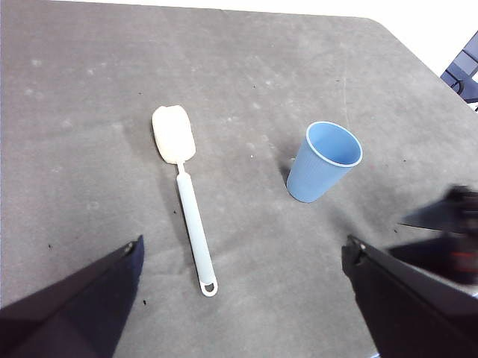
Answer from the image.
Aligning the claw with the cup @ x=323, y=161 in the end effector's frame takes 10.0cm to the right and 5.8cm down.
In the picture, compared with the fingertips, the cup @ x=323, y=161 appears higher.
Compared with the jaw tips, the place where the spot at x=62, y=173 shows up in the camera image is higher.
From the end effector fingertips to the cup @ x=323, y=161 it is 31.9cm.
